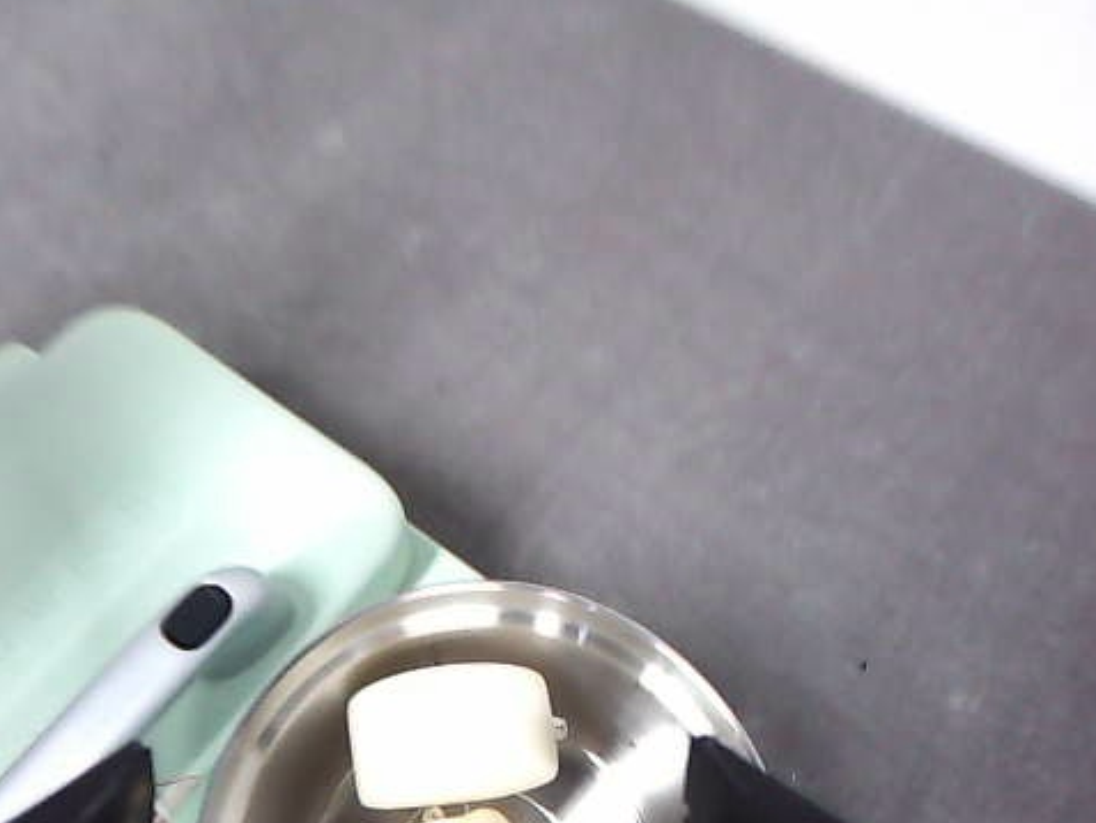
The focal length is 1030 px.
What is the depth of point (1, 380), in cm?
40.6
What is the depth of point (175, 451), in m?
0.382
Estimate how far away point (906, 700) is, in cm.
43.1
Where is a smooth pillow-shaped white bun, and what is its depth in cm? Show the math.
Location: (456, 732)
Opposite edges: (349, 745), (559, 722)
Apparent size = sqrt((559 - 349)^2 + (745 - 722)^2) = 211 px
Real size: about 6.4 cm
Distance from the camera = focal length * real size / apparent size = 1030 * 6.4 / 211 = 31.2 cm
